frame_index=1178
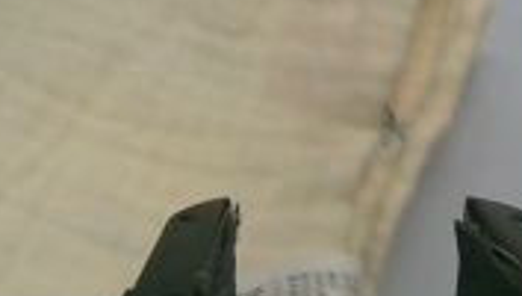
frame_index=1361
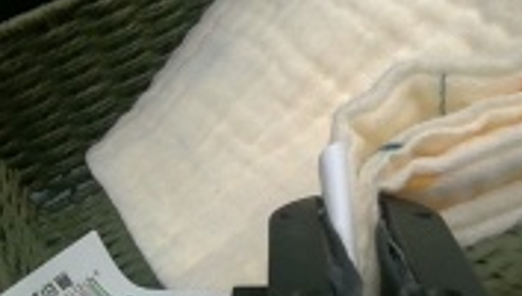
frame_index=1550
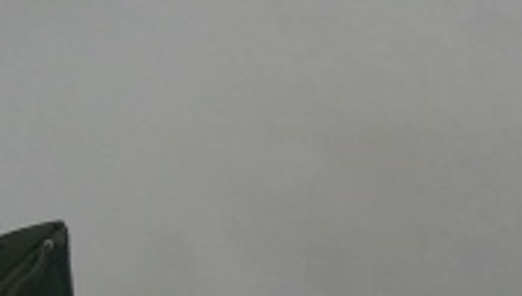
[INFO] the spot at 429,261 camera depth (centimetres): 14
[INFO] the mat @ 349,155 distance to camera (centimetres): 16
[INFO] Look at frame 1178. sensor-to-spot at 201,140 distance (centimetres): 16
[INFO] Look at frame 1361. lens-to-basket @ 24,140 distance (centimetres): 35
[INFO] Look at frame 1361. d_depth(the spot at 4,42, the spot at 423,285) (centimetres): 25
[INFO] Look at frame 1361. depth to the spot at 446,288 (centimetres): 8
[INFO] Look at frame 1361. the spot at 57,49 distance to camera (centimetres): 33
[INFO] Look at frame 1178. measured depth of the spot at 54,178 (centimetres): 16
